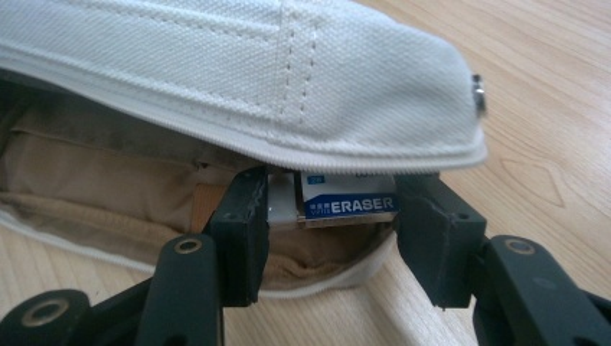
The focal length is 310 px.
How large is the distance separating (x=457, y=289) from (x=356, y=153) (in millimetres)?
40

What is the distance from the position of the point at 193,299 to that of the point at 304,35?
5.6 cm

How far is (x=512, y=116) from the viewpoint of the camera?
0.16 m

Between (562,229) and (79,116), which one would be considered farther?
(79,116)

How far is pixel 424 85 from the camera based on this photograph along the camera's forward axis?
0.06 meters

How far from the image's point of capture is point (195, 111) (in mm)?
84

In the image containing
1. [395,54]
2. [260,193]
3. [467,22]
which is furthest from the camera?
[467,22]

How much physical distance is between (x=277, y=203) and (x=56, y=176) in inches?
5.21

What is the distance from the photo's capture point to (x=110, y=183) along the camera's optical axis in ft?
0.50

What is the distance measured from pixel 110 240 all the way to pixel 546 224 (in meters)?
0.19

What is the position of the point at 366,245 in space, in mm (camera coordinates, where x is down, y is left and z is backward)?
(30, -25, -127)

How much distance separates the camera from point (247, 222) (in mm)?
69

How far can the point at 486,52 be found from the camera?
0.18 metres

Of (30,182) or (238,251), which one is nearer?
(238,251)

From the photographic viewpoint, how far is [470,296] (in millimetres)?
74

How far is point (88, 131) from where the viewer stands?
0.17 metres

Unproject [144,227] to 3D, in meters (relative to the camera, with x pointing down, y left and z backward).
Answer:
(0.024, 0.071, -0.138)
